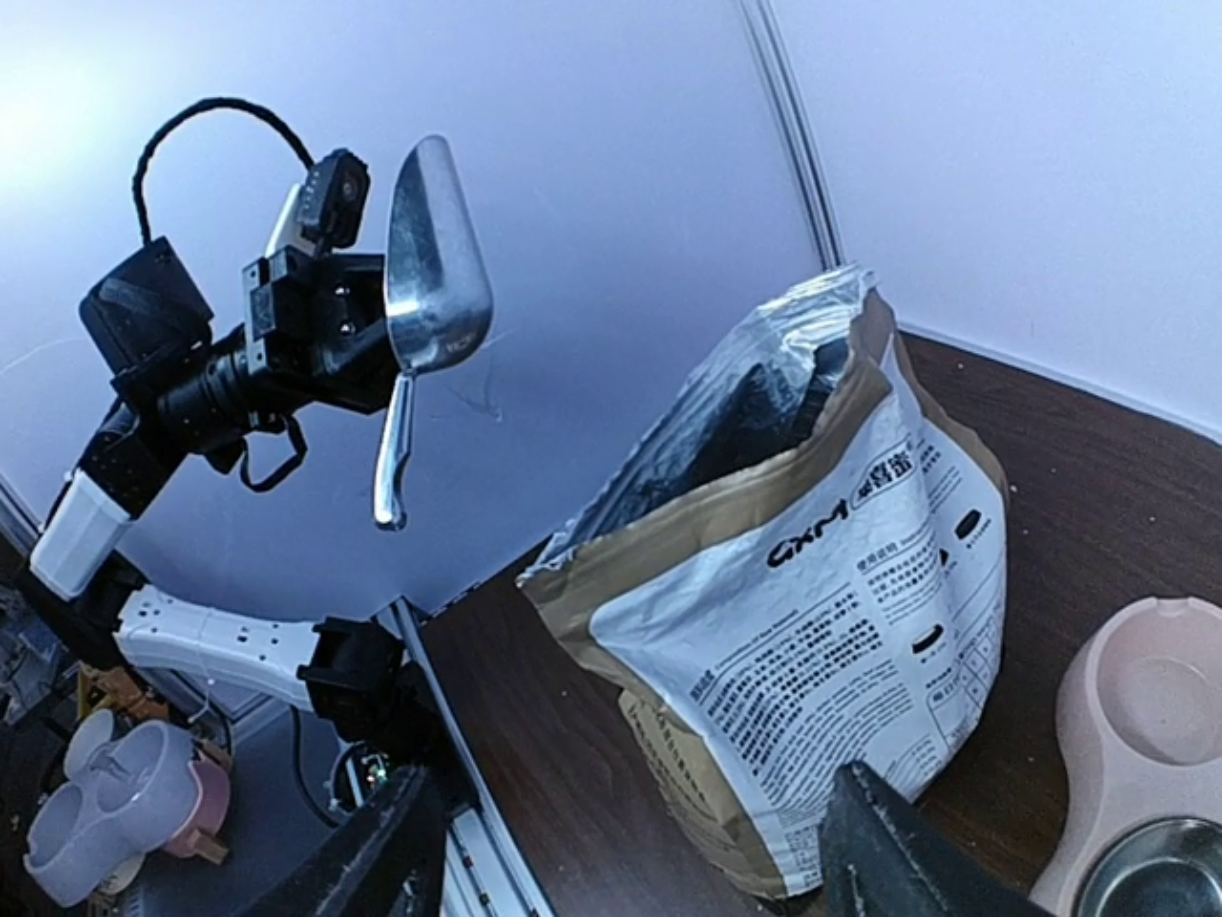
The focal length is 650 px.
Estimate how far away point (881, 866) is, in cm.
6.9
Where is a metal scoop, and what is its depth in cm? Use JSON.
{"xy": [440, 295], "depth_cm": 24.7}
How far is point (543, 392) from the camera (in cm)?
73.8
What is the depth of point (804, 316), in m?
0.31
